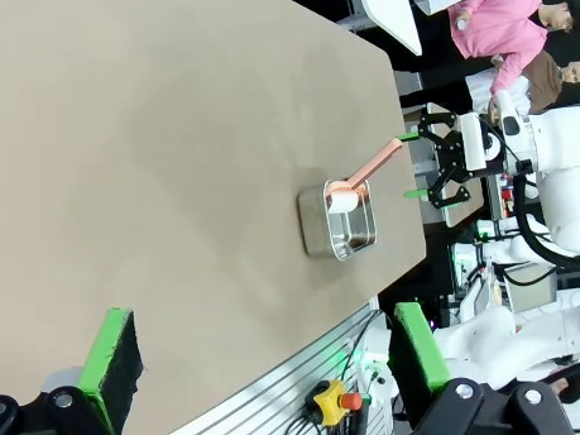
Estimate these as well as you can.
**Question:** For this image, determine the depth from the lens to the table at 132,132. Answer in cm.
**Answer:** 45.6 centimetres

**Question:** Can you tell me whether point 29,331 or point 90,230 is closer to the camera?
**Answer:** point 29,331

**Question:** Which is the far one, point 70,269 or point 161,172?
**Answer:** point 161,172

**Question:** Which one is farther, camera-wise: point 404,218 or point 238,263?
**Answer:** point 404,218

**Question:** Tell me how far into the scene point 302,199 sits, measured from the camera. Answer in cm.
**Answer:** 70.4 centimetres

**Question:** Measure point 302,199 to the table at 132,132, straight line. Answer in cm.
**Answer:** 31.5 centimetres

